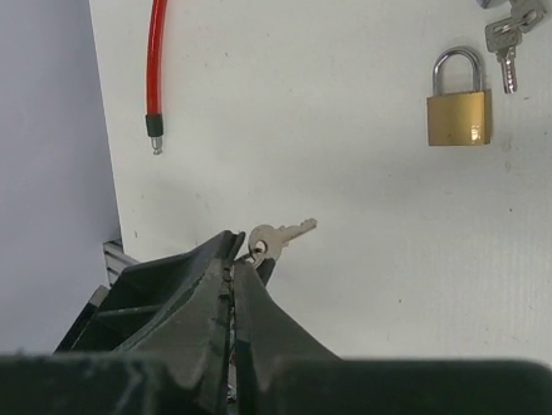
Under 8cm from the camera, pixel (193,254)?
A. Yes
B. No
B. No
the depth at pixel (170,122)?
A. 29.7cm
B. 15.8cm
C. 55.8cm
C. 55.8cm
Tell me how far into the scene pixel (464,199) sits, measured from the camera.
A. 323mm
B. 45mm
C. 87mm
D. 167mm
A. 323mm
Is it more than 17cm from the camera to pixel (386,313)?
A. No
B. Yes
B. Yes
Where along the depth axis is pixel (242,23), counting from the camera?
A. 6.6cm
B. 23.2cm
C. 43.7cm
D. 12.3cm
C. 43.7cm
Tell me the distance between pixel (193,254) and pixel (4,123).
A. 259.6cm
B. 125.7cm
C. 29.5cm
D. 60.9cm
D. 60.9cm
